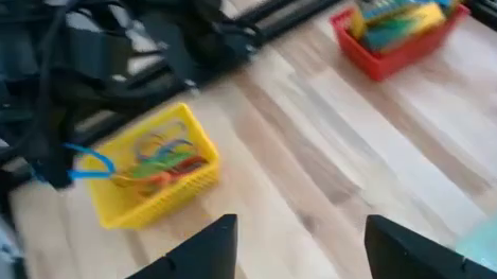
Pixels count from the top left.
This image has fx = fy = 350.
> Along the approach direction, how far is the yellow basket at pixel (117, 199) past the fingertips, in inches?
Looks like 12.0 inches.
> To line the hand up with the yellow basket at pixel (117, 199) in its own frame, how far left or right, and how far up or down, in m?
Move 0.208 meters left and 0.136 meters down.
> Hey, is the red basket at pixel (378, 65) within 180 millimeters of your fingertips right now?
no
